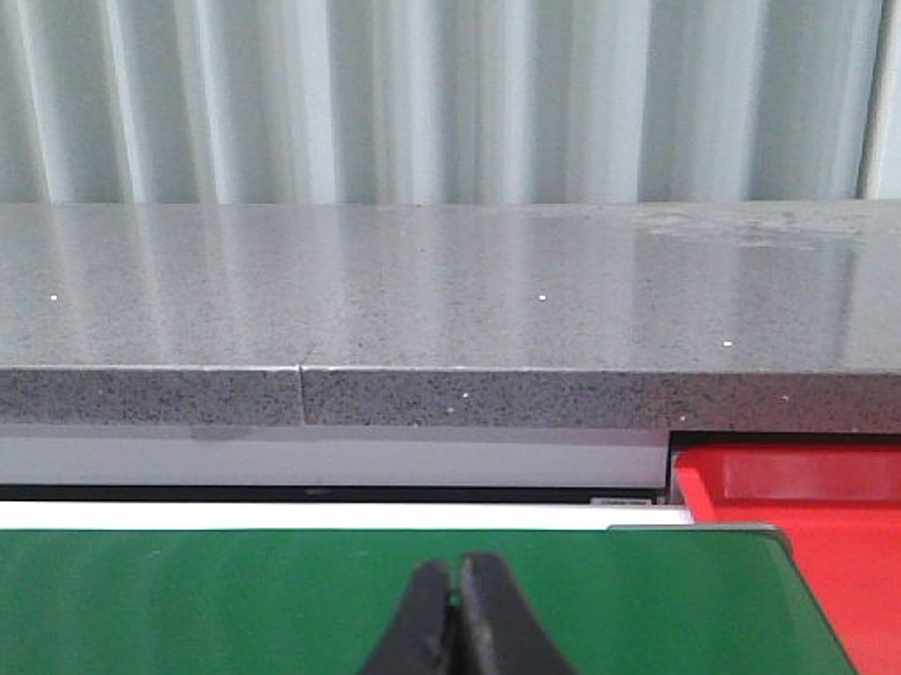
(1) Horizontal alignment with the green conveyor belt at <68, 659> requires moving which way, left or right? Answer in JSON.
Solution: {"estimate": "left"}
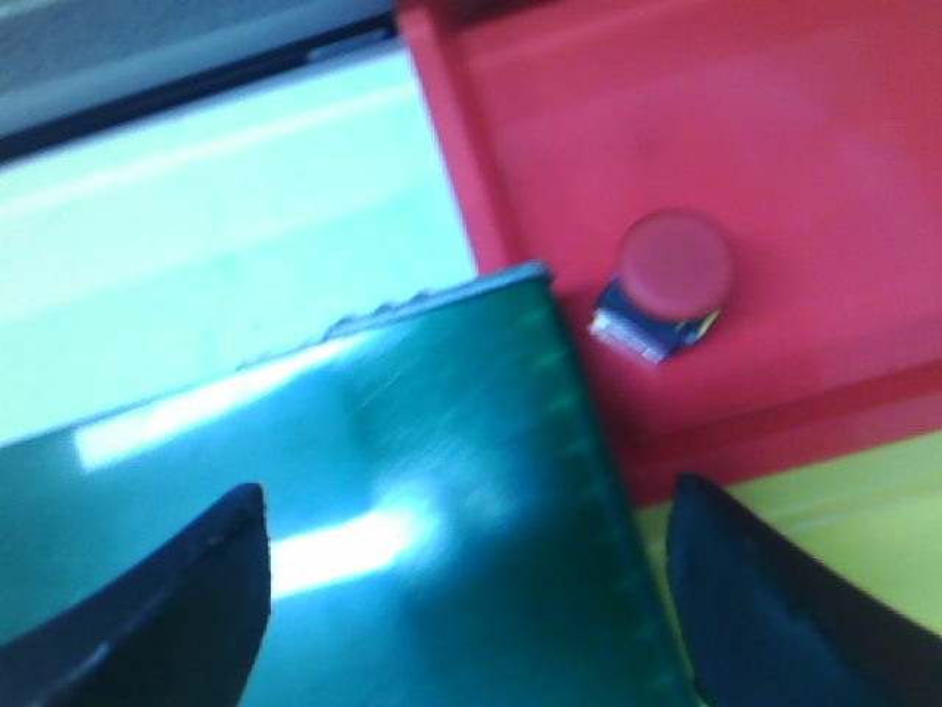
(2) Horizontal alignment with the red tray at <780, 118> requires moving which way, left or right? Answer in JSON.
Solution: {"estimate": "right"}
